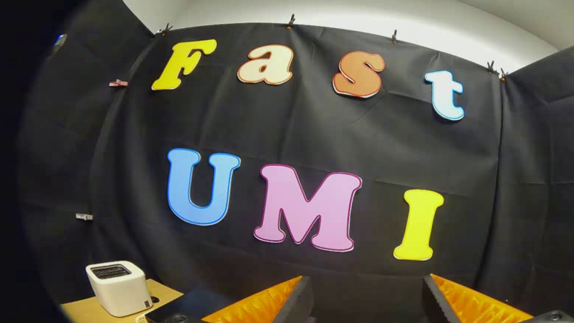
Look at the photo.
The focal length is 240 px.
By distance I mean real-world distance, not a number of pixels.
**what is distance between pixel <407, 125> and pixel <276, 38>
Roughly is fine.**
~64 cm

**How much distance separates the camera from pixel <159, 201>? Roughly is fine.**
~80 cm

**Estimate how far from the lens pixel <229, 108> is. Roughly is fine.**
~82 cm

**Camera distance of pixel <276, 38>? Roughly is fine.**
~86 cm

**So how far away from us is pixel <281, 257> in this picture? Roughly is fine.**
~72 cm

**Please determine how far apart pixel <229, 108> and pixel <392, 56> are. Roughly is fine.**
~63 cm

**Can you measure pixel <281, 257> to pixel <159, 201>? Roughly is fine.**
~49 cm

**camera to pixel <449, 126> distance pls
Roughly is fine.**
~72 cm

